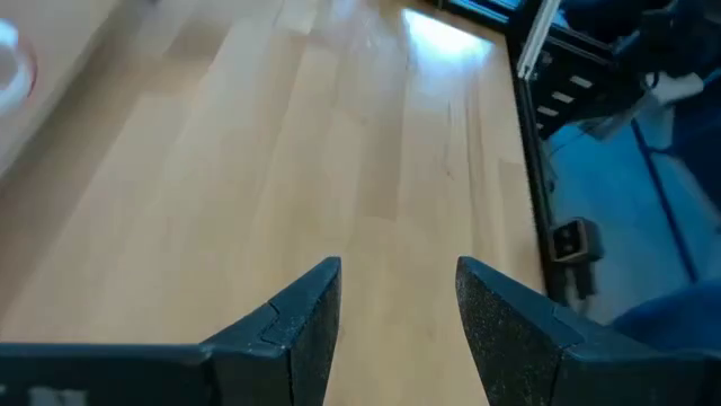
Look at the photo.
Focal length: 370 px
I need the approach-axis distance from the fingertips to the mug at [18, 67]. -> Around 14.4 cm forward.
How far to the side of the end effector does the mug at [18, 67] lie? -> From here, 22.6 cm to the left.
